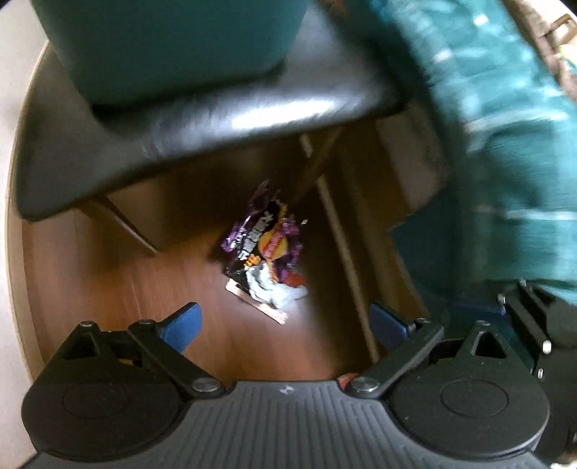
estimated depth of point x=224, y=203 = 61.5 cm.
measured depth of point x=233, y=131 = 18.9 cm.
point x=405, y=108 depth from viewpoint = 25.2 cm.
